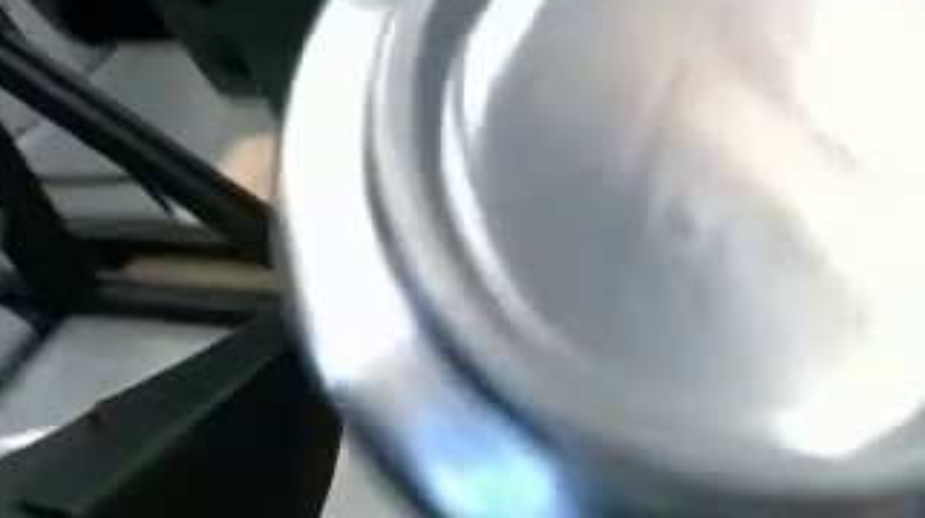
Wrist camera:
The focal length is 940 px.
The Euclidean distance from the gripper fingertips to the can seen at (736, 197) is 4.5 cm.
